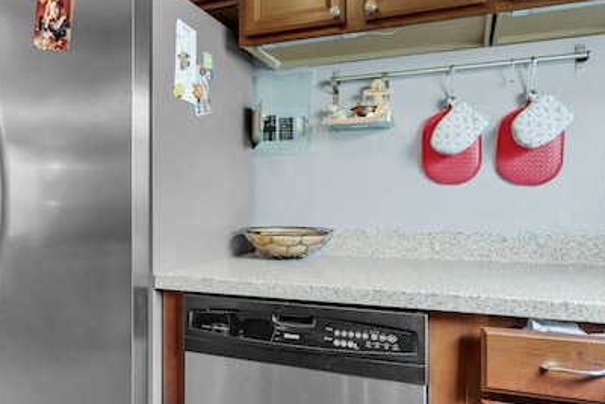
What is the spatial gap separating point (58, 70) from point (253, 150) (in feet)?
2.55

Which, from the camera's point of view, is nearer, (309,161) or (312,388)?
(312,388)

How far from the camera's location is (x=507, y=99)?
1558mm

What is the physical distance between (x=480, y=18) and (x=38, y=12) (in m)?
1.22

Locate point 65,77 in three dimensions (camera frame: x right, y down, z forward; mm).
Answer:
(-613, -320, 1181)

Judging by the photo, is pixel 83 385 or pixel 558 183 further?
pixel 558 183

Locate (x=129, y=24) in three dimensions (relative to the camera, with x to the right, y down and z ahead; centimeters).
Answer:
(-43, -43, 113)

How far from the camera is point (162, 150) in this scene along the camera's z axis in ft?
3.97

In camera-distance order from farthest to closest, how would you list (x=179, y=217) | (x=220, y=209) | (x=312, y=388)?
(x=220, y=209) > (x=179, y=217) > (x=312, y=388)

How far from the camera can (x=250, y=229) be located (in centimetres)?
160

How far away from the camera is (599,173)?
1.47 metres

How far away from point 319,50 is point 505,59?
61 cm

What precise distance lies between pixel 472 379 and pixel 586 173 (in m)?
0.85

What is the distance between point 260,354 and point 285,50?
3.36ft

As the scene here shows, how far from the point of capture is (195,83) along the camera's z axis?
1390 mm

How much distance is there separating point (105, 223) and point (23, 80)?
0.46 metres

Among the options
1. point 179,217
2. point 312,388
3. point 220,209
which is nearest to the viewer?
point 312,388

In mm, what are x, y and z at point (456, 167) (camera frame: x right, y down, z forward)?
(515, -117, 1592)

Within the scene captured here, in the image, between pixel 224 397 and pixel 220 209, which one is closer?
pixel 224 397

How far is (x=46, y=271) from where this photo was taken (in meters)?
1.18

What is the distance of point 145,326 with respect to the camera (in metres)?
1.17

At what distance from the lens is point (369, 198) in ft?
5.58

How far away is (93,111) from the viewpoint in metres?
1.15
